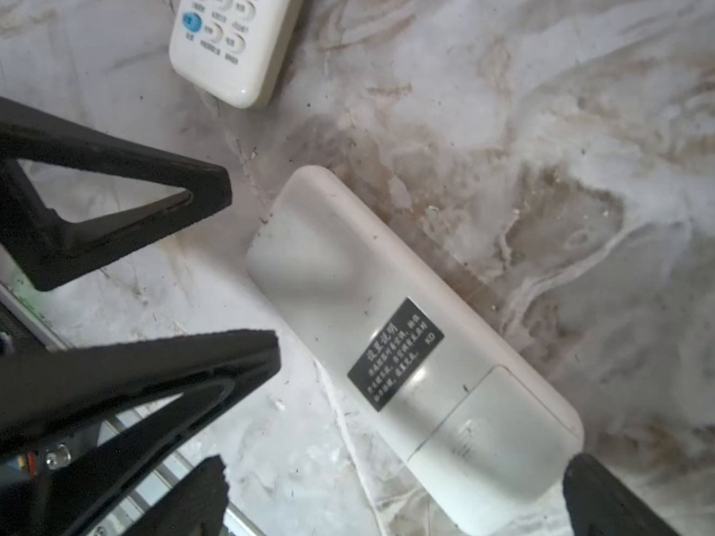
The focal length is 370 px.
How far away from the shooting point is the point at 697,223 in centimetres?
9.6

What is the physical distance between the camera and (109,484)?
9.5cm

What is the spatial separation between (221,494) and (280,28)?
0.472 feet

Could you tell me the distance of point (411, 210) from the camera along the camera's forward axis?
0.139 metres

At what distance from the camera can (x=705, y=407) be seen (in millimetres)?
97

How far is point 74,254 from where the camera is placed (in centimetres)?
14.7

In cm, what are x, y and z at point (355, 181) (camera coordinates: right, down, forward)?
(0.0, -3.3, 14.9)

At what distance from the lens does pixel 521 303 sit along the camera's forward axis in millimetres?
121

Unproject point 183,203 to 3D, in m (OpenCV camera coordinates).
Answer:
(-0.064, -0.023, 0.147)

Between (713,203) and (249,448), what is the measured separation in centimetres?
20.5

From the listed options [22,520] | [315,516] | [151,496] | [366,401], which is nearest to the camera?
[22,520]

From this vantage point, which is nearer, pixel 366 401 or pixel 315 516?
pixel 366 401

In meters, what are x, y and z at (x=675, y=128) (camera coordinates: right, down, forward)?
(0.092, -0.038, 0.097)

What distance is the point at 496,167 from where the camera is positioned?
122 mm

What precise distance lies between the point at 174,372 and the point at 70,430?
0.018m

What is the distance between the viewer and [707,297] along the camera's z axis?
96mm

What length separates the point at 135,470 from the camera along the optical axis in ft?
0.316

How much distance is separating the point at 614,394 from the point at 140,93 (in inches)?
9.92

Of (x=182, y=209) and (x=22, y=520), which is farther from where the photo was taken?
(x=182, y=209)

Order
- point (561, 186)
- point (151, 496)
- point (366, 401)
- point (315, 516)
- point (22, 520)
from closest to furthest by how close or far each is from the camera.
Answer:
point (22, 520)
point (561, 186)
point (366, 401)
point (315, 516)
point (151, 496)

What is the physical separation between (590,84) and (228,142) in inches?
5.94

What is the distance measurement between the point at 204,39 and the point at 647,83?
158 millimetres

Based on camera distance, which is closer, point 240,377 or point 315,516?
point 240,377
